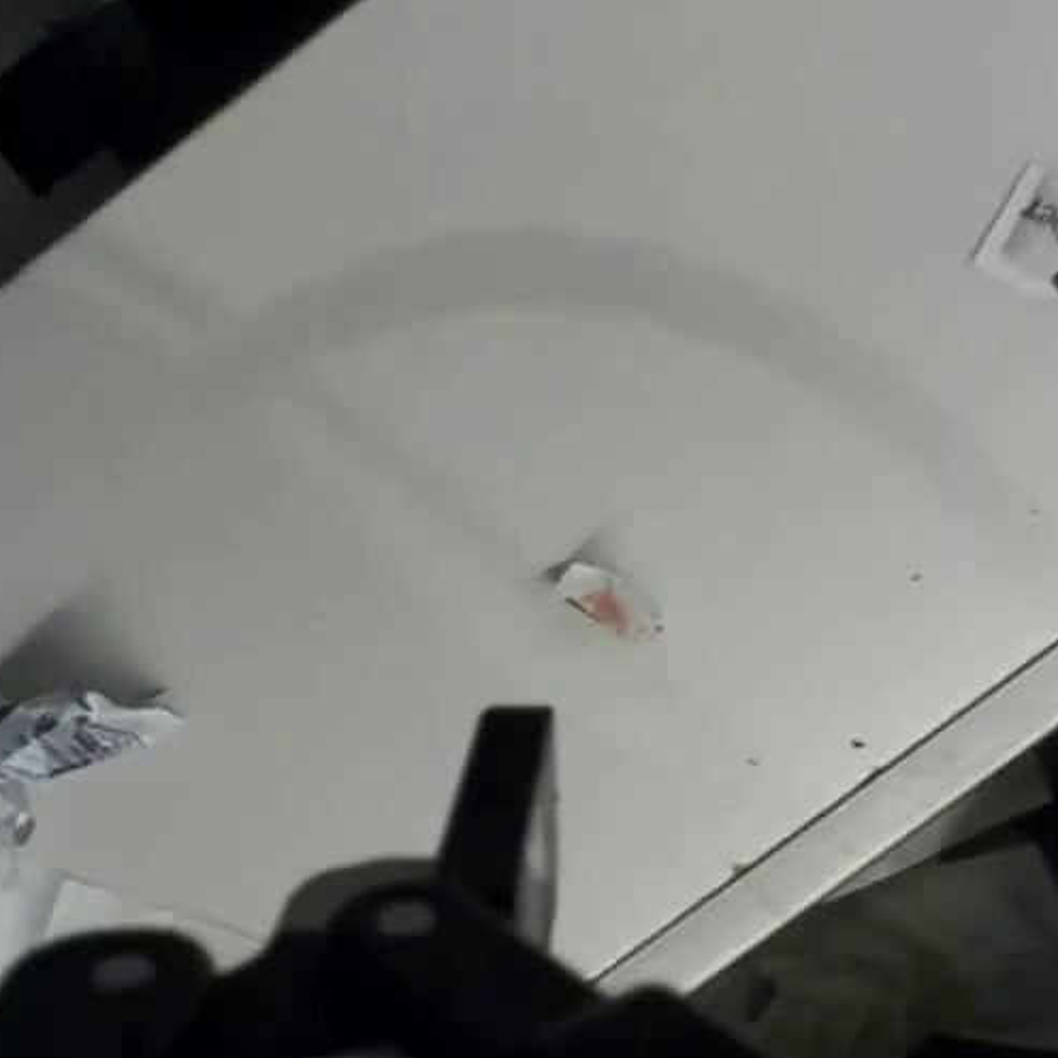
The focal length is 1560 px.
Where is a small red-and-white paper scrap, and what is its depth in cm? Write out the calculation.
Pixel: (596, 591)
Edges: (558, 565), (658, 632)
Apparent span = √((658 − 558)² + (632 − 565)²) = 120 px
True span ≈ 2.7 cm
Distance from the camera = focal length × true span ÷ apparent span = 1560 × 2.7 ÷ 120 = 35.1 cm
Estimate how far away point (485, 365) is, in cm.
33.8
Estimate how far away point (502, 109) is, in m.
0.324
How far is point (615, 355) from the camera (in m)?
0.340
